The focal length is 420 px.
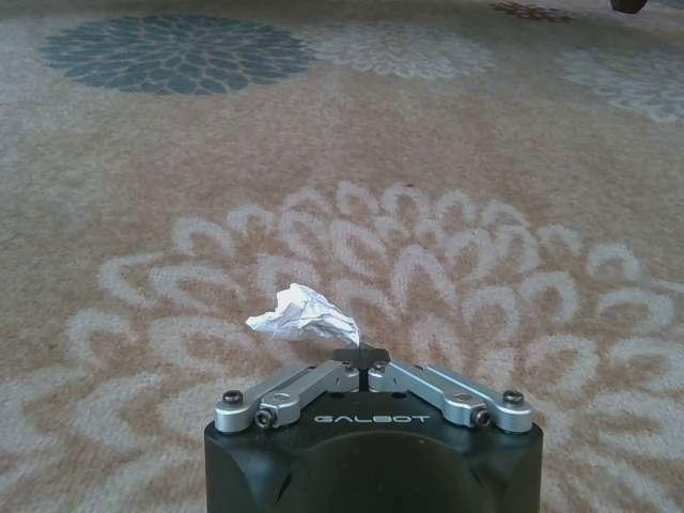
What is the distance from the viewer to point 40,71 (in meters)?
0.497

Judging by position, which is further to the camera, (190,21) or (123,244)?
(190,21)

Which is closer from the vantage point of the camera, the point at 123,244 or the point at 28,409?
the point at 28,409

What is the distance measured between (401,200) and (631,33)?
0.955 meters

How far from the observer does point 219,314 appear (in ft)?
0.812

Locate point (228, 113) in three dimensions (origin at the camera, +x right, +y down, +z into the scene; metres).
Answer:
(-0.119, -0.159, 0.453)

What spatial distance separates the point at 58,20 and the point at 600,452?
2.811 ft

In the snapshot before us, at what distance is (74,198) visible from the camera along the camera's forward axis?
319 millimetres

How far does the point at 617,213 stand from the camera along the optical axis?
36.8cm

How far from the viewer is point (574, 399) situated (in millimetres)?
224

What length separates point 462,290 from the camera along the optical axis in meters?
0.280

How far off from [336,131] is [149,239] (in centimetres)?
23.3

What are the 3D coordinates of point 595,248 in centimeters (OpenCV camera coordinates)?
(20.4, -0.9, 32.8)

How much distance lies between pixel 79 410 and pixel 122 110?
0.349 meters

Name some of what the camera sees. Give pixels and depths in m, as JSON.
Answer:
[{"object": "crumpled white paper scrap", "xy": [305, 314], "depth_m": 0.215}]

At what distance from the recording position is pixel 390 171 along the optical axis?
0.389 m

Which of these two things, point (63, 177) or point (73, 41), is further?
point (73, 41)

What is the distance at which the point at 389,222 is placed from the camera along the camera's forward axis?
0.329m
